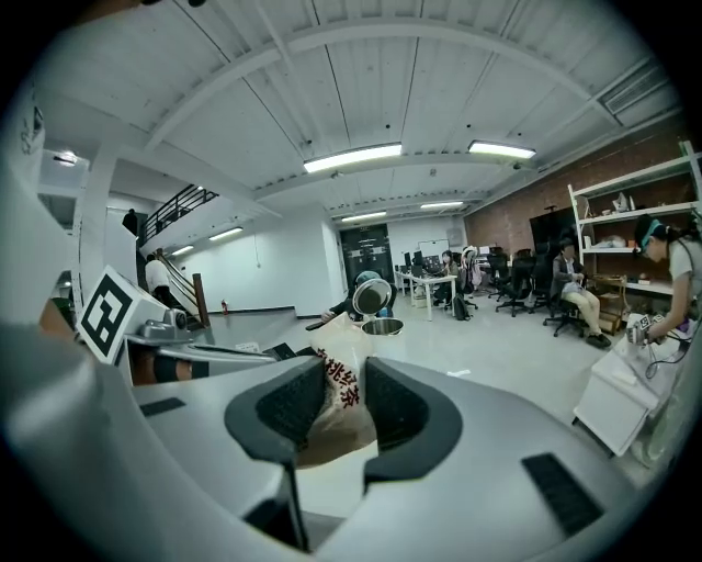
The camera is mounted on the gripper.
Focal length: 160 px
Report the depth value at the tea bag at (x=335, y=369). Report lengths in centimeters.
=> 9.3 centimeters
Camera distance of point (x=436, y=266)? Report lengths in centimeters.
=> 270.1 centimeters
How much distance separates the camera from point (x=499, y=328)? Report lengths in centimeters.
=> 190.7 centimeters
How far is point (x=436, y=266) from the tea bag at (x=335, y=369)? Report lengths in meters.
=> 3.033 meters
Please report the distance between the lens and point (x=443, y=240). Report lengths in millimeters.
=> 4532 millimeters
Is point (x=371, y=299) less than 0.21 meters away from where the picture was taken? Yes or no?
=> no
